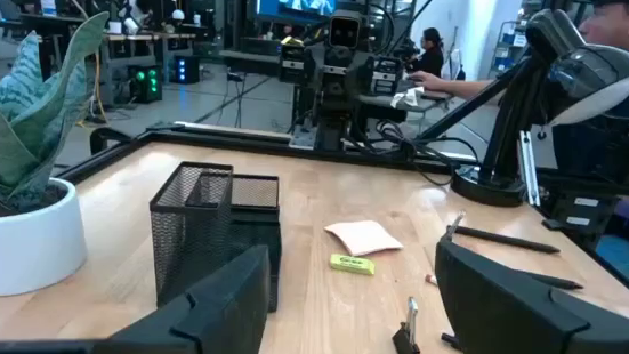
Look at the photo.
Operator: Compute the distance along the gripper's forward axis from the finger tips to the pot at column 17, row 251.
A) 4.7 inches B) 6.9 inches
Robot: B) 6.9 inches
Operator: How far does the pot at column 17, row 251 sit to either side of the jaws?
A) 10.4 inches left B) 10.4 inches right
Robot: A) 10.4 inches left
